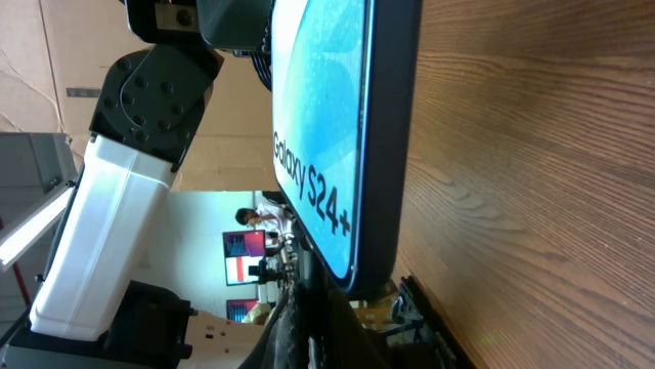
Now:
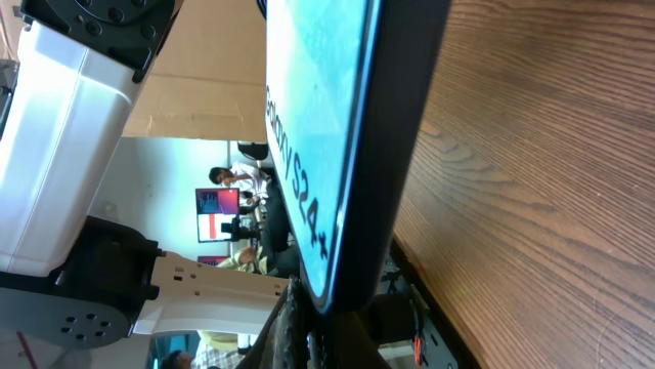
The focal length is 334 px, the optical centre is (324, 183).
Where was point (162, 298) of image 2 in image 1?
[195, 357]
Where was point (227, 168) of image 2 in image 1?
[253, 209]
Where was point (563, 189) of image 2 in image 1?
[572, 239]
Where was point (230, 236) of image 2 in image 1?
[258, 278]
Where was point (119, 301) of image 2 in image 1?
[156, 362]
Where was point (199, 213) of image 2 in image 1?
[226, 257]
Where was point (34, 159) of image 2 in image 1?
[89, 242]
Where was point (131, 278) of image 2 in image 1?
[167, 340]
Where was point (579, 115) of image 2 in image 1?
[578, 168]
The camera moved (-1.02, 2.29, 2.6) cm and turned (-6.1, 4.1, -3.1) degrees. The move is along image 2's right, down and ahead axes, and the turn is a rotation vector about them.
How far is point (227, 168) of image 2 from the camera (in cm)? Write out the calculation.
Match in image 1: (253, 209)
Lens distortion: small
Corrected for the turn = (253, 209) rotated by (6.1, -4.1, 3.1) degrees = (227, 169)
Parallax in y = 169 − 168 = 1 px, too small to triangulate
Estimated depth ≈ 367.2 cm
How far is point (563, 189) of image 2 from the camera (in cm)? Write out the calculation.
Match in image 1: (572, 239)
Lens distortion: small
Corrected for the turn = (572, 239) rotated by (6.1, -4.1, 3.1) degrees = (532, 213)
Parallax in x = 532 − 563 = -31 px
Pixels from centre = 532 − 324 = 208 px
Depth = (focal length × move right − pixels from centre × move ahead) / parallax = (334 × (-1.02) − 208 × 2.6) / (-31) = (-340.68 − 540.8) / (-31) = -881.48 / (-31) = 28.4 cm
